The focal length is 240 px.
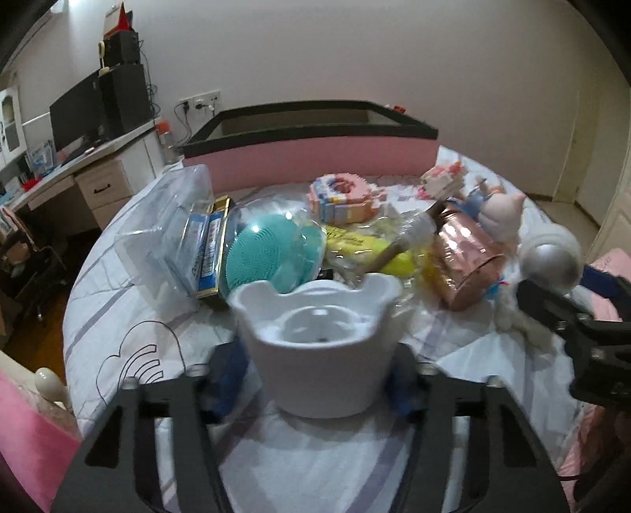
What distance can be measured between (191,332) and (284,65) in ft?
4.519

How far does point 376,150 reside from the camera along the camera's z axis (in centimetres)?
22.6

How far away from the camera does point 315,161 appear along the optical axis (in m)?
0.226

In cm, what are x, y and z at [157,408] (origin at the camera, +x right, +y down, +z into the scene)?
(-5.2, 5.0, 5.9)

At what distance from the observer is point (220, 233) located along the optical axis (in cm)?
12.8

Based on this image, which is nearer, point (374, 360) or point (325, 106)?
point (374, 360)

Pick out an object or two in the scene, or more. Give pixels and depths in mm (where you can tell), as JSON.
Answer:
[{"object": "clear box", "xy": [173, 233]}, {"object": "rose-gold tin", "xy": [465, 261], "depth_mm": 104}, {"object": "white eared cup", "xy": [319, 343]}, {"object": "desk", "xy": [94, 174]}, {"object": "pink storage box", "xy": [311, 154], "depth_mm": 220}, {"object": "teal brush", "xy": [268, 253], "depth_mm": 112}]

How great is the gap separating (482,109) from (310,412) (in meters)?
2.036

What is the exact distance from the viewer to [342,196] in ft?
0.563

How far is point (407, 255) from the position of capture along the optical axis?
0.116m

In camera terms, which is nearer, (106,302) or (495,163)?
(106,302)

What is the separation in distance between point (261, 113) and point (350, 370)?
434 mm

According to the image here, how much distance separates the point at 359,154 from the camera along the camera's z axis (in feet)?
0.745

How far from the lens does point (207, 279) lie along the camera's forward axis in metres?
0.115

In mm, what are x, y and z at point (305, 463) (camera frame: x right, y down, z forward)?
(-2, 78, 69)

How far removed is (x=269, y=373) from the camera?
0.239ft

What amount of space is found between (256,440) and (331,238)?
0.116 meters
